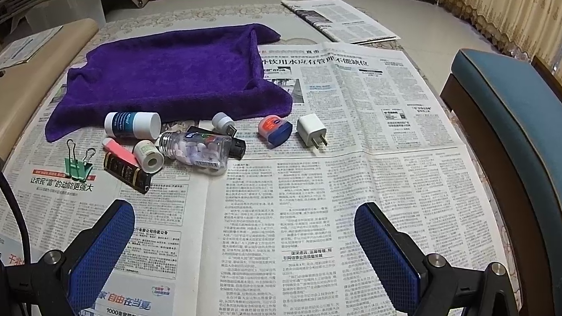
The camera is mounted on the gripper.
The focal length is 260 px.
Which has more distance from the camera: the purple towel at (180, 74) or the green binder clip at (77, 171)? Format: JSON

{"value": "purple towel"}

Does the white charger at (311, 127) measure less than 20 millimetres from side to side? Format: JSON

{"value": false}

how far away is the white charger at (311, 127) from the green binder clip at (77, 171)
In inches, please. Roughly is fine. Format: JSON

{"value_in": 12}

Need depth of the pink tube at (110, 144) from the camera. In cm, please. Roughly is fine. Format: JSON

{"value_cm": 32}

